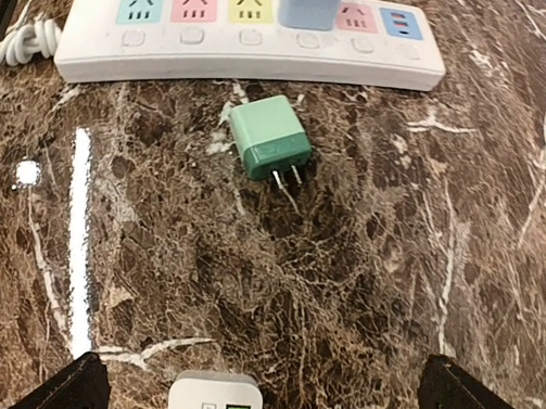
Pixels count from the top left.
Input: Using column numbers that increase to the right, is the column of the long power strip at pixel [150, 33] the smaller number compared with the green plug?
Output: Yes.
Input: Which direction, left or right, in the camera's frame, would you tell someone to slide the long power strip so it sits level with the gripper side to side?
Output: Right.
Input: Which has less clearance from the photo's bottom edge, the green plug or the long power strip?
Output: The green plug.
